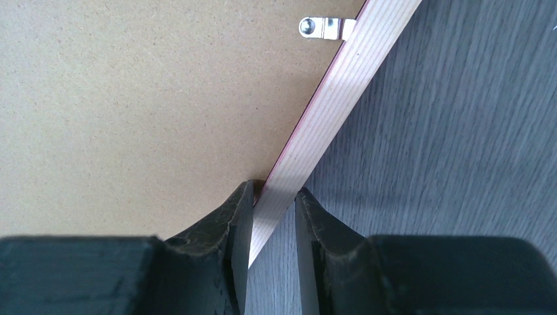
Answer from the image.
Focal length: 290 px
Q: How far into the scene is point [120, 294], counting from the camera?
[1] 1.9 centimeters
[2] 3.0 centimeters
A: 2
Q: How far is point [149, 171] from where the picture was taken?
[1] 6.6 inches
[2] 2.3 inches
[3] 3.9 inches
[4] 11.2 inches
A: 1
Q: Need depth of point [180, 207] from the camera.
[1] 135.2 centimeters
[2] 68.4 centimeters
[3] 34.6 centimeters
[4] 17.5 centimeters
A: 4
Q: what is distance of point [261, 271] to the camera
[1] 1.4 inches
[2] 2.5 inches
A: 2
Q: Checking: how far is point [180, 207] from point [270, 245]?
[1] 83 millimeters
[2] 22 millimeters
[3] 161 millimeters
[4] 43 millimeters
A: 1
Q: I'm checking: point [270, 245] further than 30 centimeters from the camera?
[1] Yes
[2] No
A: 2
